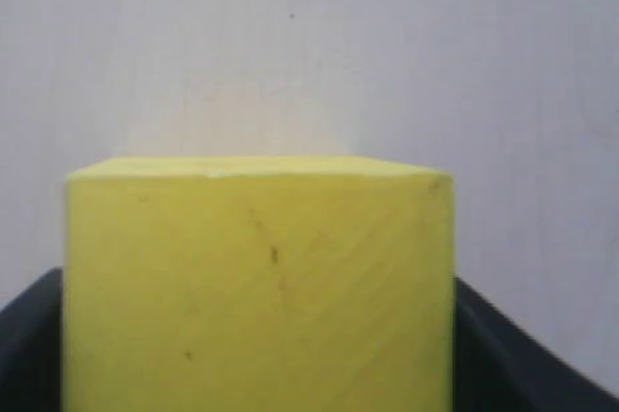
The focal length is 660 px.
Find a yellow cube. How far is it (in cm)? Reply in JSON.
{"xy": [261, 301], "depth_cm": 9.0}
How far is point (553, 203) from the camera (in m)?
0.167
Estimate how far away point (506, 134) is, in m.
0.166
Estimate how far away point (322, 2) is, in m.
0.162
